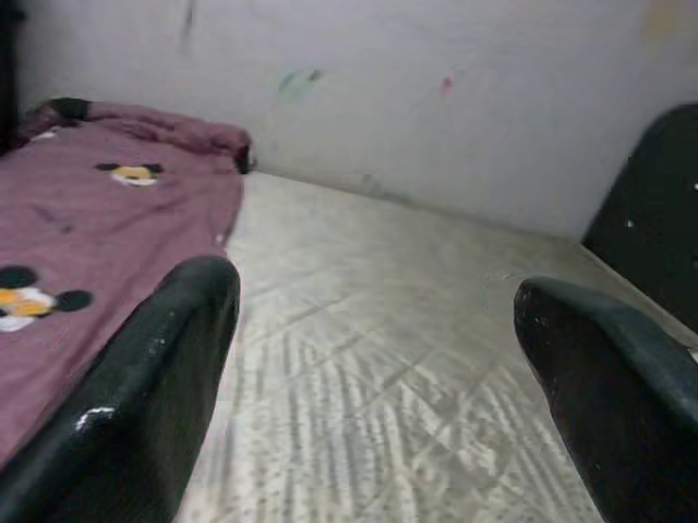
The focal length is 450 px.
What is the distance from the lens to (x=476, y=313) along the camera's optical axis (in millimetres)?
951

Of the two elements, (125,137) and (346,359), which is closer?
(346,359)

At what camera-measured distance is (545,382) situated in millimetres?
90

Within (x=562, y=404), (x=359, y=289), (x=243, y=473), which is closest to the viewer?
(x=562, y=404)

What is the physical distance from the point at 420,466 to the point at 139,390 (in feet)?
1.857

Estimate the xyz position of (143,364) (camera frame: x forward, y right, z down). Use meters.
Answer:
(0.062, -0.029, 0.015)

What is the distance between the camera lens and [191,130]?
1175mm

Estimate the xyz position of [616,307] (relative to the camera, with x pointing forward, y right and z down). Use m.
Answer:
(0.076, 0.046, 0.008)

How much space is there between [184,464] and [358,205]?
1.266 metres

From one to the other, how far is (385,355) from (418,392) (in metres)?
0.086

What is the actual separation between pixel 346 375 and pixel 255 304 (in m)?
0.204

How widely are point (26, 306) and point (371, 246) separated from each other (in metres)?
0.704

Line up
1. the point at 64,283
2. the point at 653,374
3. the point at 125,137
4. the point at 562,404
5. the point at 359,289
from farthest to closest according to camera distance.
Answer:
1. the point at 125,137
2. the point at 359,289
3. the point at 64,283
4. the point at 562,404
5. the point at 653,374

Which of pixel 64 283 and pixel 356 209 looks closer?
pixel 64 283

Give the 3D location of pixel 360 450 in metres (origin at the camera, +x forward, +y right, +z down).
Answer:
(0.551, 0.011, 0.239)

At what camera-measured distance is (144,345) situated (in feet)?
0.211

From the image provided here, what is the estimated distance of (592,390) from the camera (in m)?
0.073

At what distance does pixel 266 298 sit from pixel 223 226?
0.730 ft

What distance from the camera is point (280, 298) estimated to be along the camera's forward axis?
79.2 centimetres

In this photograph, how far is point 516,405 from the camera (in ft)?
2.355

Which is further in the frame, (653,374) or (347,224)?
(347,224)

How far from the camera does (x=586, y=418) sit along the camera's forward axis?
7.5cm

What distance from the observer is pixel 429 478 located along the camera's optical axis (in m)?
0.543
